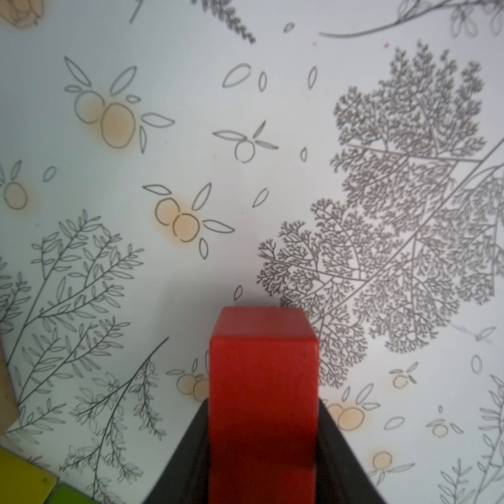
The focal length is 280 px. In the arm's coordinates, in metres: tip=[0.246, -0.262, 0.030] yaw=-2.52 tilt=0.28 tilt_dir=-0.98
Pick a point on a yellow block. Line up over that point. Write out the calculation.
Yellow block: at (2, 478)
Going straight down, the gripper lands at: (257, 410)
Gap right in the image ≈ -0.101 m
Gap up in the image ≈ -0.036 m
Image right, in the arm's axes = (cos(yaw), sin(yaw)) = (cos(-2.52), sin(-2.52)) = (-0.813, -0.582)
Image up, in the arm's axes = (-sin(yaw), cos(yaw)) = (0.582, -0.813)
Move = gap right · image right + gap up · image up = -0.101 · (-0.813, -0.582) + (-0.036) · (0.582, -0.813) = (0.061, 0.088) m
New position = tip + move = (0.246, -0.262) + (0.061, 0.088) = (0.307, -0.174) m
Length of the move = √(0.061² + 0.088²) = 0.107 m
Lined up before the move (within 0.02 m)? 0.107 ≥ 0.02, so no
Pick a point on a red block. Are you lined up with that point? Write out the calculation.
Red block: at (266, 350)
Going straight down, the gripper lands at: (257, 410)
Gap right in the image ≈ 0.002 m
Gap up in the image ≈ 0.028 m
Image right, in the arm's axes = (cos(yaw), sin(yaw)) = (cos(-2.52), sin(-2.52)) = (-0.813, -0.582)
Image up, in the arm's axes = (-sin(yaw), cos(yaw)) = (0.582, -0.813)
Move = gap right · image right + gap up · image up = 0.002 · (-0.813, -0.582) + 0.028 · (0.582, -0.813) = (0.015, -0.024) m
New position = tip + move = (0.246, -0.262) + (0.015, -0.024) = (0.261, -0.286) m
Length of the move = √(0.015² + (-0.024)²) = 0.028 m
Lined up (within 0.02 m)? 0.028 ≥ 0.02, so no
